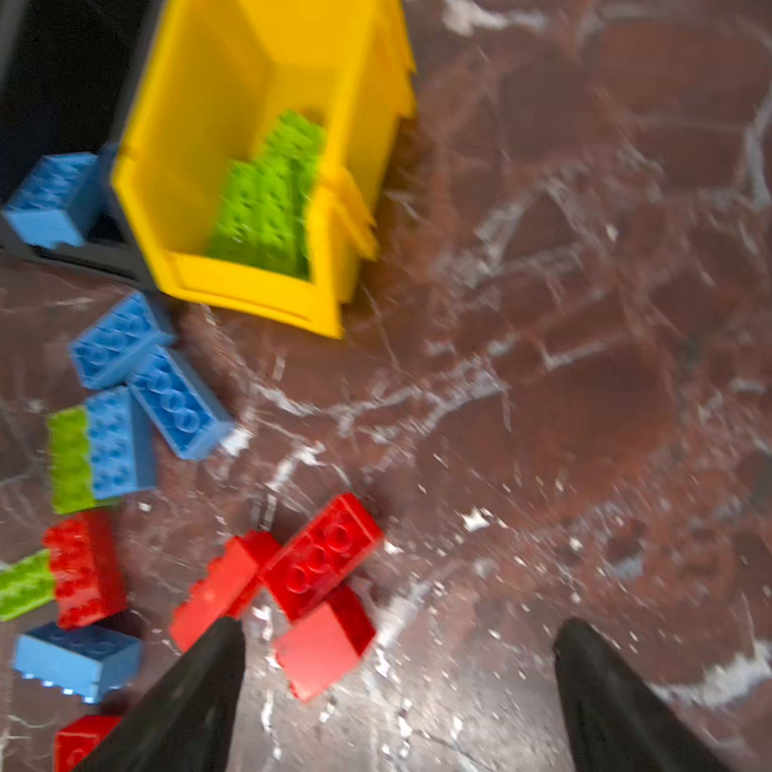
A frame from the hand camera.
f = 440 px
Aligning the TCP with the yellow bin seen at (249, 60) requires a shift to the left.
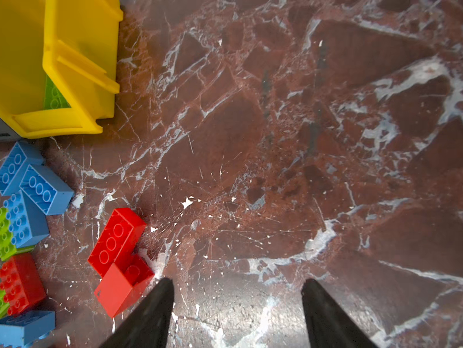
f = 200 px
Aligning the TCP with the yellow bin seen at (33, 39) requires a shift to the left.
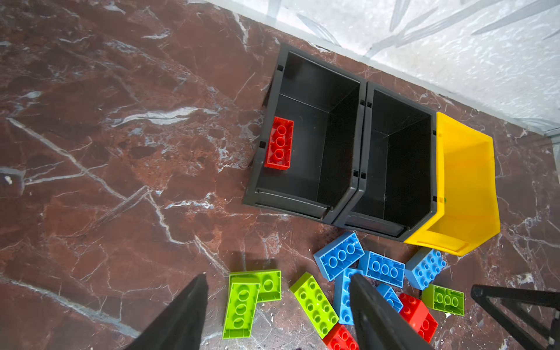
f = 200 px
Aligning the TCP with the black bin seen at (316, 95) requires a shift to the right.
